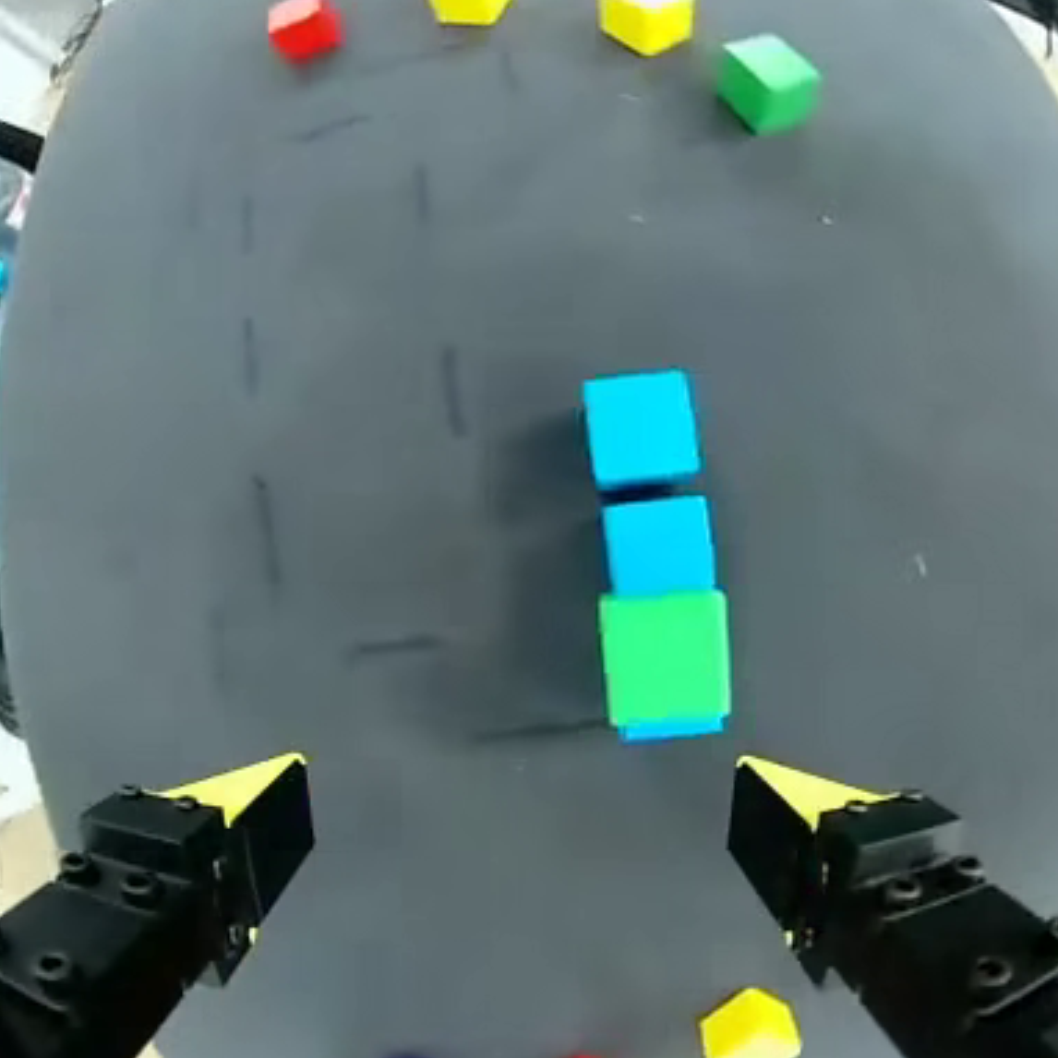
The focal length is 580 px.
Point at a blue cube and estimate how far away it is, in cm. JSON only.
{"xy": [641, 414], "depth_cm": 16.2}
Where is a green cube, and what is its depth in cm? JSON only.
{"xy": [666, 643], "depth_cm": 13.4}
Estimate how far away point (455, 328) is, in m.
0.200
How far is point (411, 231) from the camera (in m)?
0.202
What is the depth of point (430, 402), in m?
0.202
